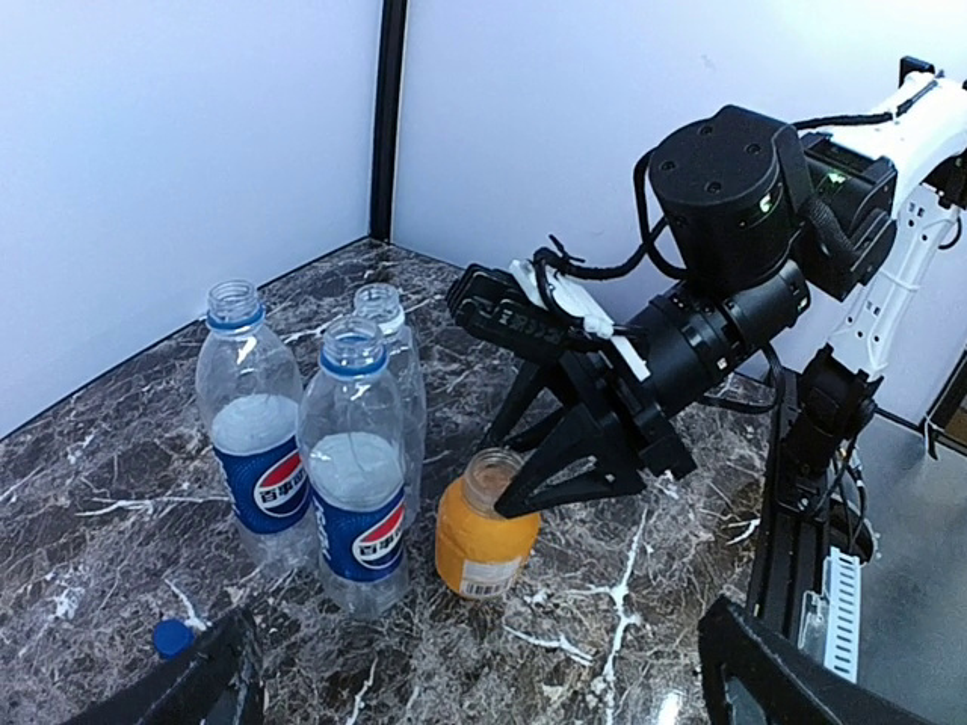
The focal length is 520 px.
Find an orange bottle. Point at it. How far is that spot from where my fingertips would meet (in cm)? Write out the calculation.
Where the fingertips would meet: at (483, 639), depth ~ 9.2 cm
Orange bottle: at (485, 547), depth ~ 29.1 cm
Forward = object depth - fingertip depth = 29.1 - 9.2 = 19.9 cm
Right of the fingertips ~ 0.6 cm
Down from the fingertips ~ 5.3 cm
Total distance = sqrt(forward**2 + right**2 + down**2) = sqrt(19.9**2 + 0.6**2 + 5.3**2) = 20.6 cm
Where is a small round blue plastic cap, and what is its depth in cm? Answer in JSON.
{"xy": [173, 638], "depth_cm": 29.0}
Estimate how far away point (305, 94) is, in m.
0.671
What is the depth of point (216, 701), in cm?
7.4
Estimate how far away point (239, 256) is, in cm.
69.1
